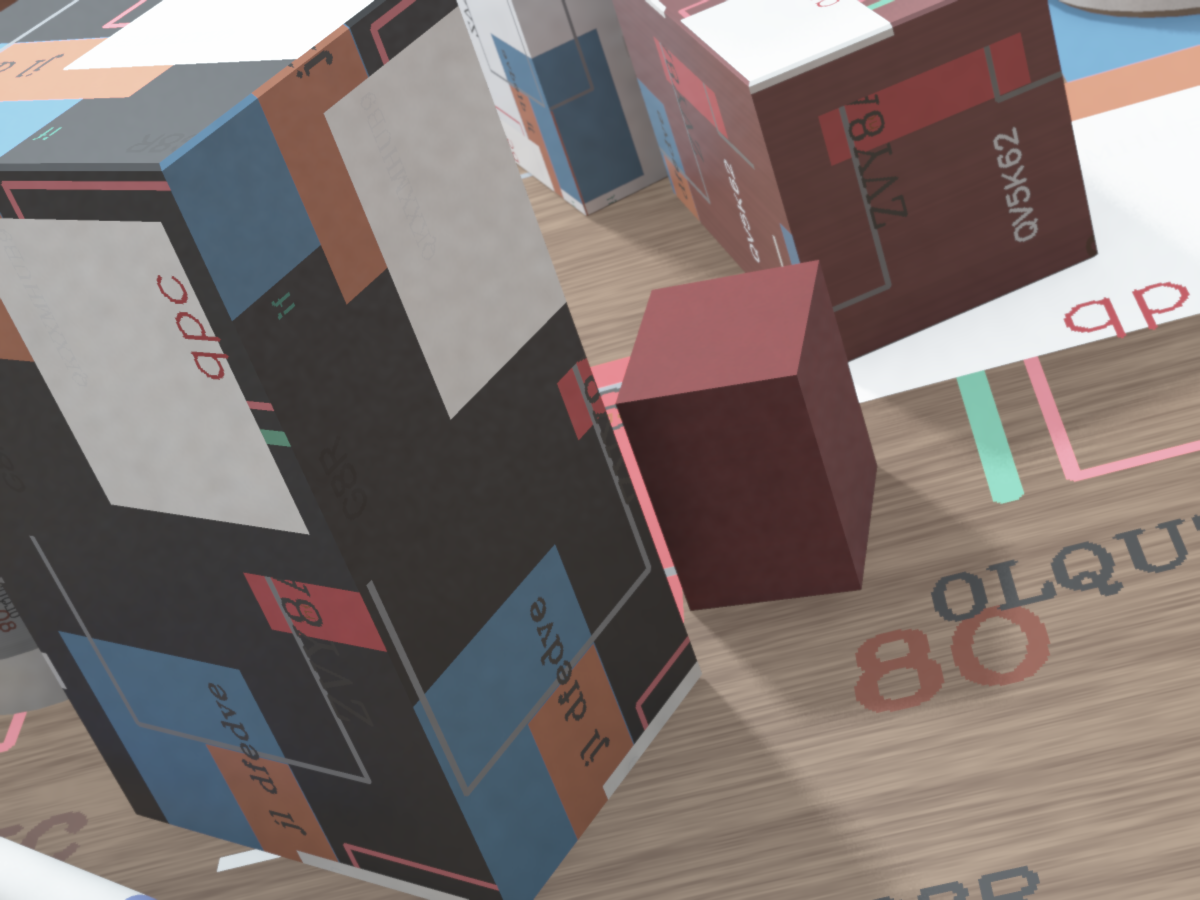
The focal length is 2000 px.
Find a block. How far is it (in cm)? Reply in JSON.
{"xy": [751, 437], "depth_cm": 36.9}
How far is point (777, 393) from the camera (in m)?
0.363
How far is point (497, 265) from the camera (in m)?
0.320
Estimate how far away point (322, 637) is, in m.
0.315
